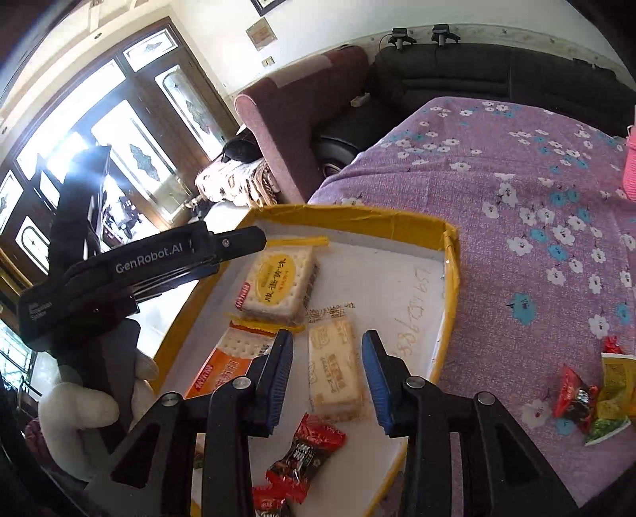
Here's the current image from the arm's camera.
Give the depth of the surface at (508,281) relative to the camera. I need it in centimeters.

16.5

Give the depth of the surface at (216,402) relative to the camera. I need it in centimeters.

6.6

Give the depth of the surface at (278,480) relative to the camera. I need it in centimeters.

12.5

Give the depth of the surface at (477,391) relative to the camera. I need it in centimeters.

13.2

Give the depth of the surface at (418,304) relative to the camera. I need it in centimeters.

18.6

Give the depth of the surface at (344,85) relative to the camera. I need it in centimeters.

115.8

The surface at (322,340) — depth? I need it in centimeters.

18.7

